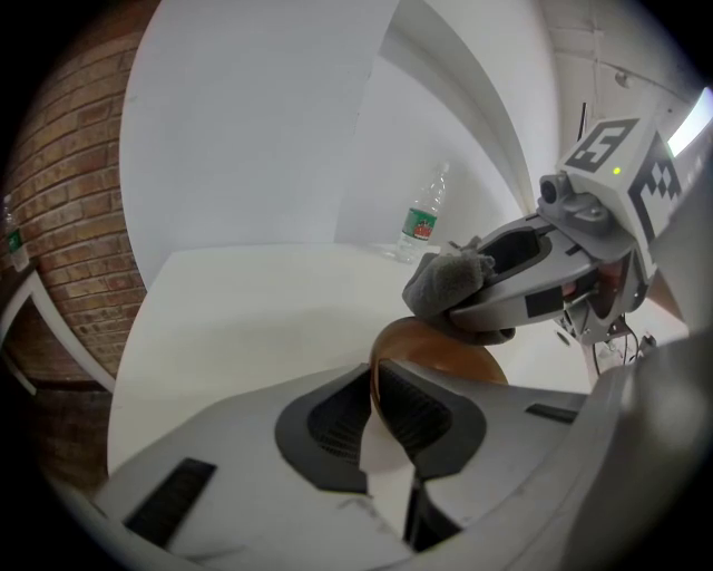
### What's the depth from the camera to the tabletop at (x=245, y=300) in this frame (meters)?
about 0.171 m

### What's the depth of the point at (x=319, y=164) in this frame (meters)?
about 0.254 m

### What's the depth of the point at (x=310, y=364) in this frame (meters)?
about 0.137 m

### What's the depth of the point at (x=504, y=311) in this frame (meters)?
about 0.089 m

